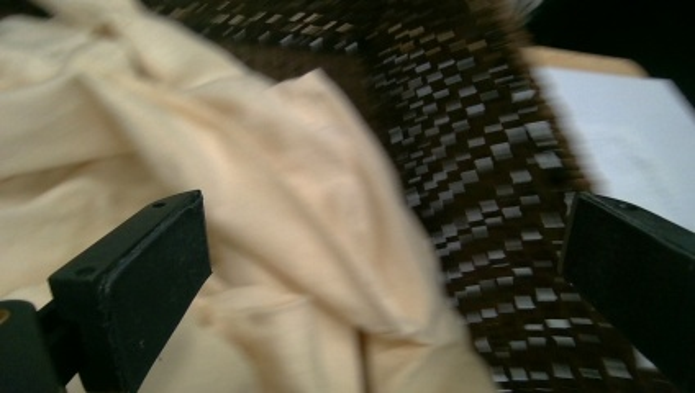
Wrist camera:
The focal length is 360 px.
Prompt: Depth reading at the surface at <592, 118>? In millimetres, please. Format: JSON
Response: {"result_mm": 388}

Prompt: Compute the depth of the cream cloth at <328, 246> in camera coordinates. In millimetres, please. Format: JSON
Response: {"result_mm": 199}

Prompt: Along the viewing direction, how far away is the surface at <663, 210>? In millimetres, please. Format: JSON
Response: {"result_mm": 350}

